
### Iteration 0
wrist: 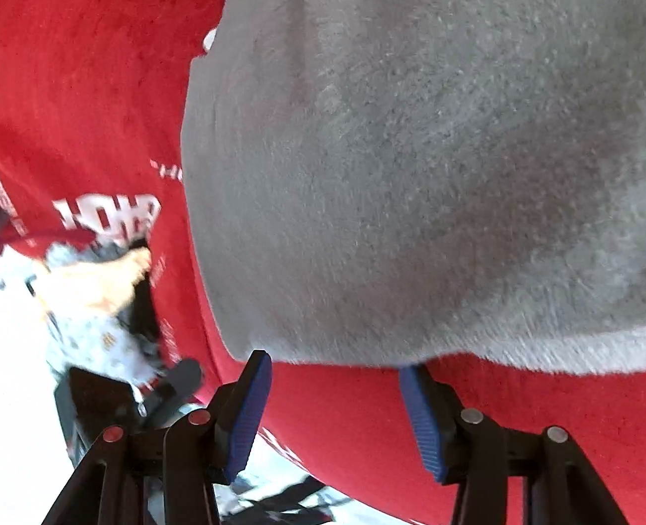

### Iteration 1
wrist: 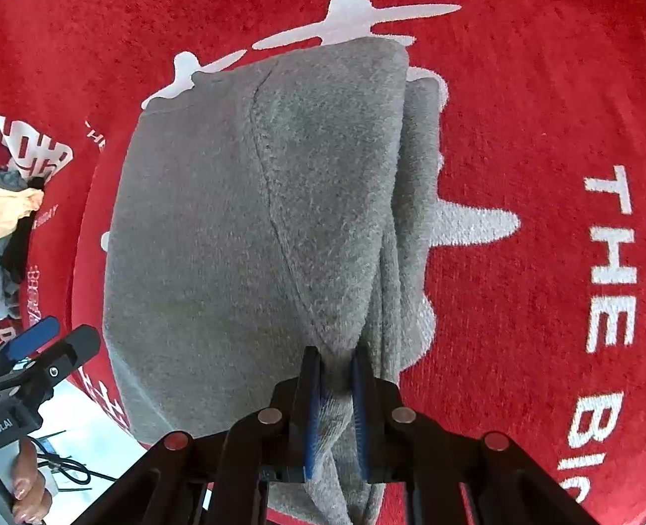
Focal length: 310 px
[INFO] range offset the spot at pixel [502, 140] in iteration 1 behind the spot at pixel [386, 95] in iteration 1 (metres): 0.028
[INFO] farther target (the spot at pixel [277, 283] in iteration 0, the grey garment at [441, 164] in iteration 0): spot at pixel [277, 283] in iteration 0
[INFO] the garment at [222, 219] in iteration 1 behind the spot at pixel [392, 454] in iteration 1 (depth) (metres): 0.067
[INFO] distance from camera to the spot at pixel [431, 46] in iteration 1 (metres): 0.160
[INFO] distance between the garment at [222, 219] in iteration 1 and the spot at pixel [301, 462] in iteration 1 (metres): 0.105
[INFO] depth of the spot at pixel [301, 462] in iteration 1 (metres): 0.060
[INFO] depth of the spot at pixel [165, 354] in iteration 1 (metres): 0.141
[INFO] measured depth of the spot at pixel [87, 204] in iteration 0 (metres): 0.490
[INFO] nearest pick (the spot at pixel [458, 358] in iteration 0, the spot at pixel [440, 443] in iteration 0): spot at pixel [440, 443] in iteration 0
